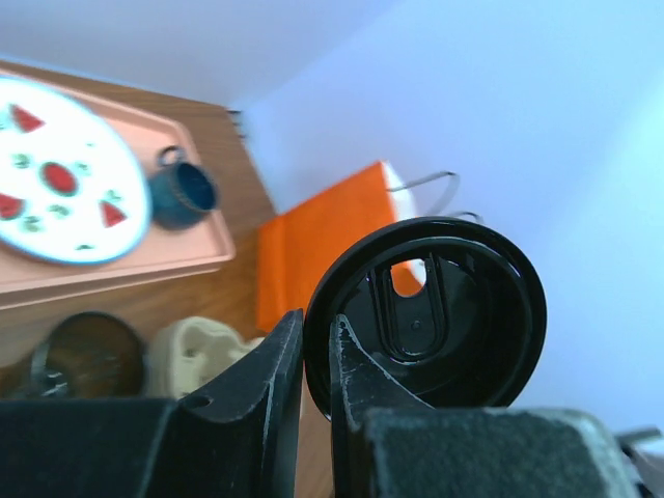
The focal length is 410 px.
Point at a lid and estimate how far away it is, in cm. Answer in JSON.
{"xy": [458, 311], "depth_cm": 15.4}
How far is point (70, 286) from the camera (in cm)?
38.3
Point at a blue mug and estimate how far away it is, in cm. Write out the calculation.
Pixel: (184, 192)
Endpoints: (153, 214), (200, 167)
Apparent span = √((200 − 153)² + (214 − 167)²) = 66 px
Physical span ≈ 8.8 cm
Distance from the camera = focal length × physical span ÷ apparent span = 410 × 8.8 ÷ 66 = 54.7 cm
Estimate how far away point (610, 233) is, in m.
0.721
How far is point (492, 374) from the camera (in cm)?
15.3
